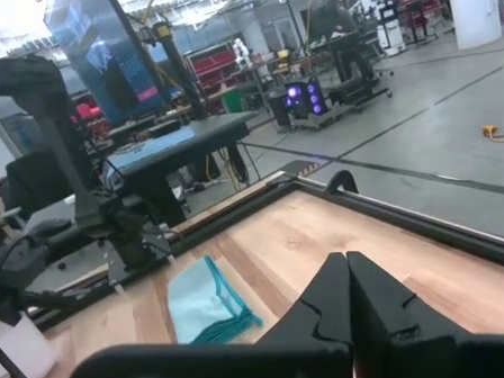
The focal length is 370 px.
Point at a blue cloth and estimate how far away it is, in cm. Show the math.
Position in the image: (212, 315)
Edge pixels: (175, 332), (233, 289)
Span in the image = sqrt((233 - 175)**2 + (332 - 289)**2) = 72 px
Real span ~ 9.7 cm
Depth = focal length * real span / span in the image = 370 * 9.7 / 72 = 49.8 cm
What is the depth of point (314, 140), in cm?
453.1
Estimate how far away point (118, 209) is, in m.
0.680
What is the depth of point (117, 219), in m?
0.678
